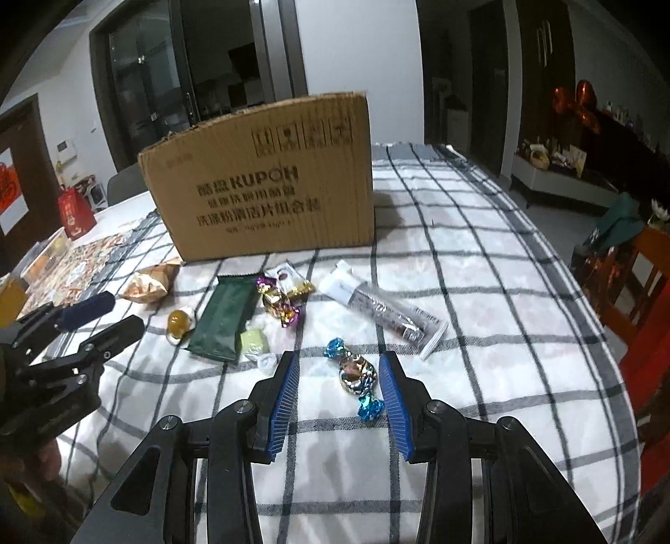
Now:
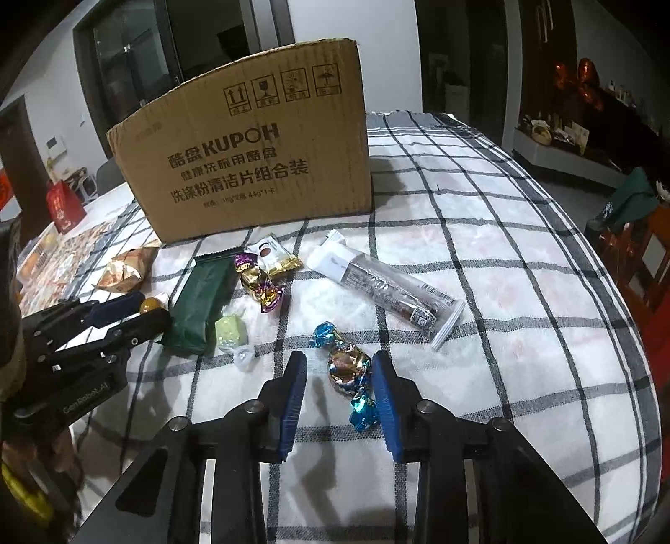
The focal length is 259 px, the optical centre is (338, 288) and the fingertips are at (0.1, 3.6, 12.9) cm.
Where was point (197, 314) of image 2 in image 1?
[224, 327]
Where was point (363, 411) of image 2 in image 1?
[368, 405]
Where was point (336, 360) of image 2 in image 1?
[345, 367]
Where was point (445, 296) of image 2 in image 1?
[432, 317]
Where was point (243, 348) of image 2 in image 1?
[265, 356]
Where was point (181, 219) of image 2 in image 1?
[203, 241]
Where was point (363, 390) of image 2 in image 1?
[367, 389]
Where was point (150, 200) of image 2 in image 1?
[176, 221]
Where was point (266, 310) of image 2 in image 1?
[286, 326]
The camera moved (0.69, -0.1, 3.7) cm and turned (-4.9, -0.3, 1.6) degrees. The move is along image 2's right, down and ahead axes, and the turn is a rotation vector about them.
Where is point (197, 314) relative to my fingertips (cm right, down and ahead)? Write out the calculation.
Same point in image 1: (224, 327)
Lens distortion: too large to triangulate
Depth by eye ≈ 16.3 cm
Right of the camera ≈ -10.0 cm
Down from the camera ≈ 1.8 cm
From the fingertips = (right, down, depth) - fingertips = (-10.0, 1.8, 16.3) - (0.1, 3.6, 12.9) = (-10.1, -1.8, 3.4) cm
Is that point where the fingertips would close? no
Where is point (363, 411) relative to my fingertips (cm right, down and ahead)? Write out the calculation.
Same point in image 1: (368, 405)
Lens distortion: small
With the camera's turn undone = (368, 405) rotated by (4.9, 0.3, -1.6) degrees = (371, 378)
Disparity in y = 378 - 411 = -33 px
Pixels from centre = 378 - 288 = 90 px
Depth = (focal length · move down - pixels from centre · move ahead) / disparity = (259 · (-0.1) - 90 · 3.7) / (-33) = (-25.9 - 333) / (-33) = -358.9 / (-33) = 10.9 cm
Right of the camera ≈ 1.1 cm
Down from the camera ≈ 5.6 cm
From the fingertips = (right, down, depth) - fingertips = (1.1, 5.6, 10.9) - (0.1, 3.6, 12.9) = (1.0, 2.0, -2.0) cm
Is that point where the fingertips would close? maybe
